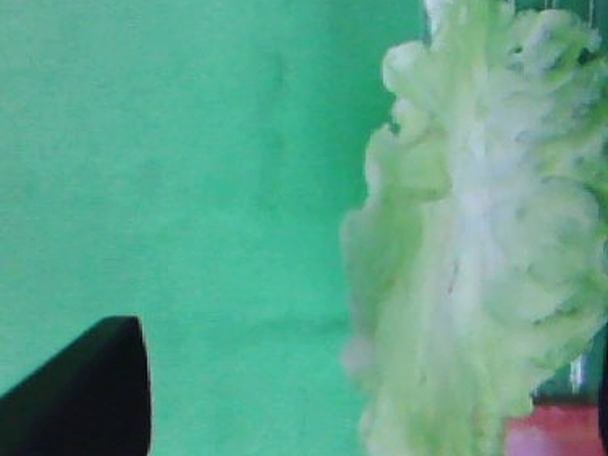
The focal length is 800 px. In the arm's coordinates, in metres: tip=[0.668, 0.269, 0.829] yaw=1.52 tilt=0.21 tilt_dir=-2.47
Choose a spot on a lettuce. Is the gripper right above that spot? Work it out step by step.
Lettuce: at (489, 236)
Spot straight below the gripper: (382, 326)
Gap right in the image ≈ 0.019 m
Gap up in the image ≈ -0.002 m
Image right, in the arm's axes = (cos(yaw), sin(yaw)) = (cos(1.52), sin(1.52)) = (0.051, 0.999)
Image up, in the arm's axes = (-sin(yaw), cos(yaw)) = (-0.999, 0.051)
Move = gap right * image right + gap up * image up = 0.019 * (0.051, 0.999) + (-0.002) * (-0.999, 0.051) = (0.003, 0.019) m
Goal = tip + move = (0.668, 0.269) + (0.003, 0.019) = (0.671, 0.288) m
Distance to move = sqrt(0.003^2 + 0.019^2) = 0.019 m
Lined up (within 0.02 m)? 0.019 < 0.02, so yes
